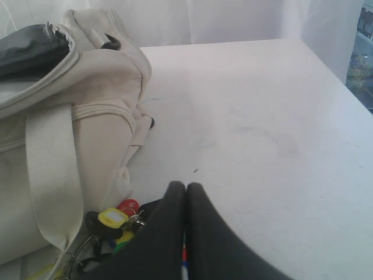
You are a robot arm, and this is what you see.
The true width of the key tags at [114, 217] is 22mm.
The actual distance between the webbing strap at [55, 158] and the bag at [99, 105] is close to 62mm.
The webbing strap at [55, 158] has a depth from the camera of 248mm.
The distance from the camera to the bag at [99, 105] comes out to 275mm.
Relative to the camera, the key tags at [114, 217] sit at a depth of 268mm.
